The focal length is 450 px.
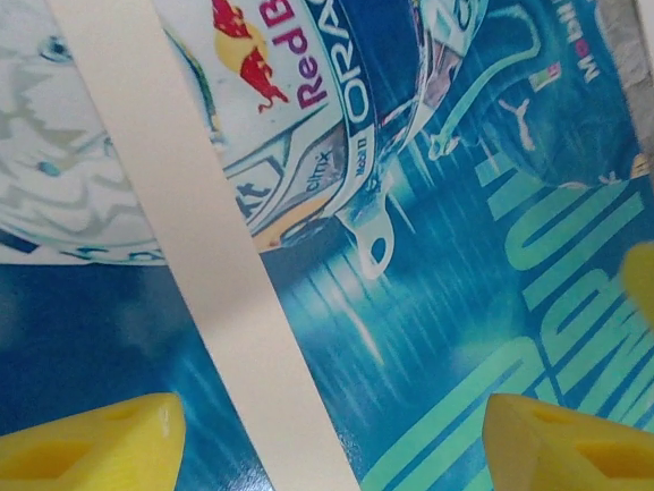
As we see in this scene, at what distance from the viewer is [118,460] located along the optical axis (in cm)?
6.7

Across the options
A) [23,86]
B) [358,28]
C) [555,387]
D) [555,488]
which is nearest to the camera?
[555,488]

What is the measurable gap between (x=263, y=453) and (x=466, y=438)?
84 millimetres

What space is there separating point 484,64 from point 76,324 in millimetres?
174

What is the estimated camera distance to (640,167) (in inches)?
9.34

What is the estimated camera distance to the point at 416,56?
0.17m

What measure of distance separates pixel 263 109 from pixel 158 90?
31 mm

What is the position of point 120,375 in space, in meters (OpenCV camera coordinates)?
(-0.054, 0.034, 0.115)

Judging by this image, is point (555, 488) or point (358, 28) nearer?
point (555, 488)

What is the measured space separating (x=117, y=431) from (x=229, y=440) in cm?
6.2

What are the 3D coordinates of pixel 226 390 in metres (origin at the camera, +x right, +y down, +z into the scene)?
(-0.029, 0.042, 0.128)

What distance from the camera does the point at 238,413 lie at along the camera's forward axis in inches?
5.10

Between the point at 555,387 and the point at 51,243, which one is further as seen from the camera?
the point at 555,387

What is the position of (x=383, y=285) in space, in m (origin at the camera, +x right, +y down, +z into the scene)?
(0.020, 0.014, 0.156)

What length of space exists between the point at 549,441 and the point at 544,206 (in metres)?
0.15

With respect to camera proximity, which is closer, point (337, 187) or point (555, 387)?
point (337, 187)

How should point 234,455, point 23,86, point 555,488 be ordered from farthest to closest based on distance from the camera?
point 234,455 > point 23,86 > point 555,488

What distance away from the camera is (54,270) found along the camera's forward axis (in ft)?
0.36

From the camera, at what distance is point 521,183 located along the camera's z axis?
7.51 inches

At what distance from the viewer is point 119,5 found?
4.65 inches

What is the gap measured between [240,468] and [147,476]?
0.193 feet

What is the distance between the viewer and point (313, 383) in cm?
14.1

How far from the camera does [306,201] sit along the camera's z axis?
143 millimetres
